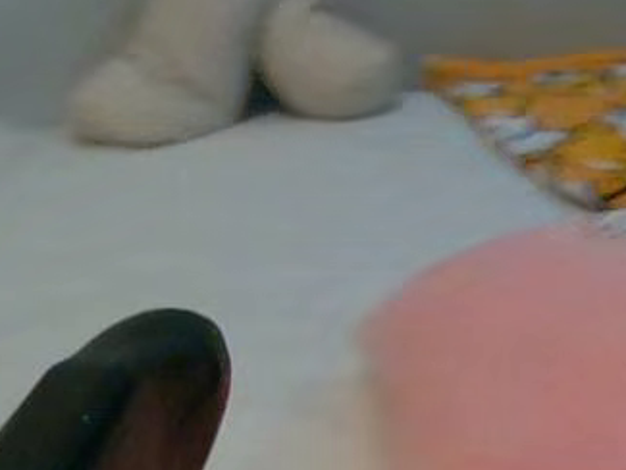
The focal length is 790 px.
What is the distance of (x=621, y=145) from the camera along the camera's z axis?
0.905 metres

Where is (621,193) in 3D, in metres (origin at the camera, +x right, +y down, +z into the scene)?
(0.293, -0.039, 0.729)

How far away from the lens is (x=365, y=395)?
0.520 metres

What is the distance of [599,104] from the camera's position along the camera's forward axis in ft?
3.525

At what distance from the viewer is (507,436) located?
0.895ft

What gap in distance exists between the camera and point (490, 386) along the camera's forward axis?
0.996 ft

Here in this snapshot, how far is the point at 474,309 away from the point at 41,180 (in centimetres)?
77.8

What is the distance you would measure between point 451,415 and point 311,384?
243 mm

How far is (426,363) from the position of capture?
14.03 inches

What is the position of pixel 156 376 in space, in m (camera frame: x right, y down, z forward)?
(-0.016, 0.015, 0.085)

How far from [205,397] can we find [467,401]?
22.4cm

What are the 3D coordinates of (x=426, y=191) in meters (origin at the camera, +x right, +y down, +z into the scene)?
(0.126, -0.047, 0.867)

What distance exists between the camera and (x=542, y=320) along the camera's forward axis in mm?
324

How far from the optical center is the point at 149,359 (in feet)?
0.281

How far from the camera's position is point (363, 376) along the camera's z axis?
0.539 metres
